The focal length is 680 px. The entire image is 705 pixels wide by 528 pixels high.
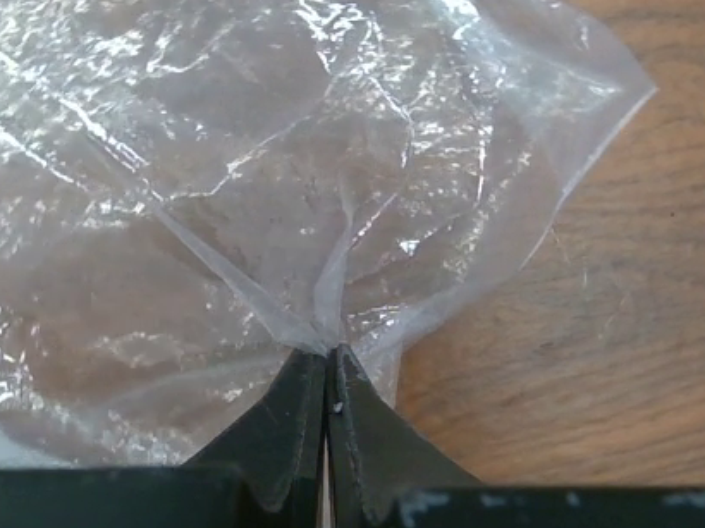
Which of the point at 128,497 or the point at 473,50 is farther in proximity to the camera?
the point at 473,50

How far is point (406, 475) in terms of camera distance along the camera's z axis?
0.08 m

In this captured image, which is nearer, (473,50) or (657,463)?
(473,50)

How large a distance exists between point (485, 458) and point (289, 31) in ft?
0.46

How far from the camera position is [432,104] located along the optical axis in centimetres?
19.0

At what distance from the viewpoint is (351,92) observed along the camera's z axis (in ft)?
0.63

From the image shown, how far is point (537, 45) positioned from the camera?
0.19 metres

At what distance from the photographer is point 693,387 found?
20.6cm

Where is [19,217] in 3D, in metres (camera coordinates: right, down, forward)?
(-0.100, -0.014, 0.200)

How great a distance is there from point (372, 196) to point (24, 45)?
110 millimetres

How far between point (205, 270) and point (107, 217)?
3.3 cm

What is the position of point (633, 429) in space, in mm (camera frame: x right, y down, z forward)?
(87, 51, 210)

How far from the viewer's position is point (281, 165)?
19.6 cm

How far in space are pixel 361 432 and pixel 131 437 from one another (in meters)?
0.14

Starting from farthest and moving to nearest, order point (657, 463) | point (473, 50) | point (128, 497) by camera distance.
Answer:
1. point (657, 463)
2. point (473, 50)
3. point (128, 497)

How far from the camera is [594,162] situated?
19.5 cm

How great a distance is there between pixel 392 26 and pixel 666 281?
108 mm

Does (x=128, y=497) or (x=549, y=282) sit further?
(x=549, y=282)

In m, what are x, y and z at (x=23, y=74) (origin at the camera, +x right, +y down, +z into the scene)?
(-0.096, -0.055, 0.194)

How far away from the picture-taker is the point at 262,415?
9.9cm

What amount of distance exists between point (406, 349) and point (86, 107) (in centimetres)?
11.9

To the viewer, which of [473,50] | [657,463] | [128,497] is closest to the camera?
[128,497]

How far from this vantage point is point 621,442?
0.21 m
